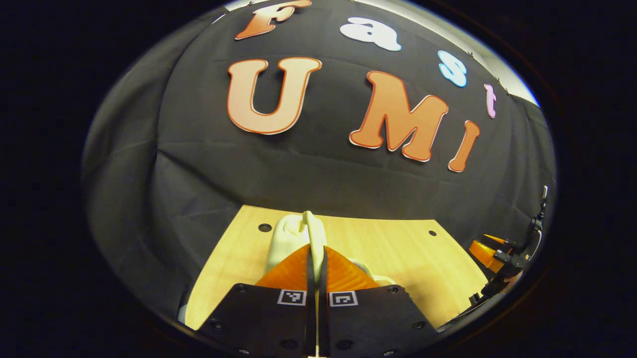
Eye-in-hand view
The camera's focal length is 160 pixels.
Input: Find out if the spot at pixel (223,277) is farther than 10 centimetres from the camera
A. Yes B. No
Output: A.
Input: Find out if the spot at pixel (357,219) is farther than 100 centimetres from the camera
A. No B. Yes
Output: A.
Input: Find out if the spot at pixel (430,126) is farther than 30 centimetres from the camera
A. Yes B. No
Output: A.
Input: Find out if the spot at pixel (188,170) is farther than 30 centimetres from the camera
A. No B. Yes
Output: B.
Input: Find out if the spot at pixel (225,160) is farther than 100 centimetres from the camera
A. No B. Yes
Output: A.
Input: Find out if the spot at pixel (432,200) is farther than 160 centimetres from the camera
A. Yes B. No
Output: B.
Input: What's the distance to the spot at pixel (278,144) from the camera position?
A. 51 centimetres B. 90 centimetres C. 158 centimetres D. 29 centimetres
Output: A.
